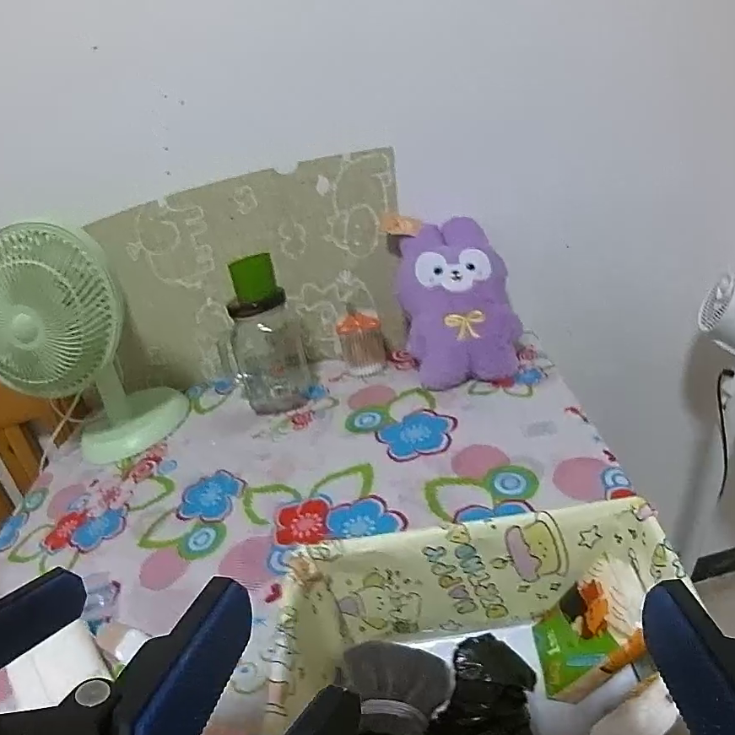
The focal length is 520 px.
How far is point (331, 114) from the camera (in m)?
0.554
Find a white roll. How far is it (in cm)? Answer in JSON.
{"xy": [628, 725], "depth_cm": 17.9}
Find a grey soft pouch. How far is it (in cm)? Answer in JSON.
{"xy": [396, 678], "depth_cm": 25.3}
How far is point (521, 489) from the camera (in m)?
0.445
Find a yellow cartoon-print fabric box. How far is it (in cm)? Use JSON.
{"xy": [476, 564], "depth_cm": 27.9}
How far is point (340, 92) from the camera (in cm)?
54.0
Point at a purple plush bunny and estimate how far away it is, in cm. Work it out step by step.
Position in the image: (463, 303)
Opposite edges: (400, 308), (508, 294)
Apparent size = sqrt((508 - 400)^2 + (308 - 294)^2) = 109 px
Actual size: about 13.2 cm
Depth = focal length * actual size / apparent size = 520 * 13.2 / 109 = 63.0 cm
